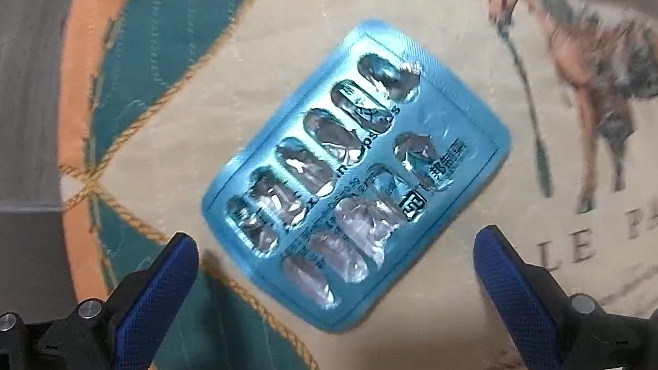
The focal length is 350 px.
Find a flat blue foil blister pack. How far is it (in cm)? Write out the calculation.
Pixel: (358, 174)
Opposite edges: (277, 109), (428, 247)
Apparent size = √((428 - 277)² + (247 - 109)²) = 205 px
Physical size ≈ 6.8 cm
Distance = focal length × physical size / apparent size = 350 × 6.8 / 205 = 11.6 cm
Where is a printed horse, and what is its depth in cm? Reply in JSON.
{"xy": [571, 47], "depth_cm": 11.9}
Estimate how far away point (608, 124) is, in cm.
11.3
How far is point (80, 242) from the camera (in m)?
0.12
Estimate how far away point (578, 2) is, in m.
0.12
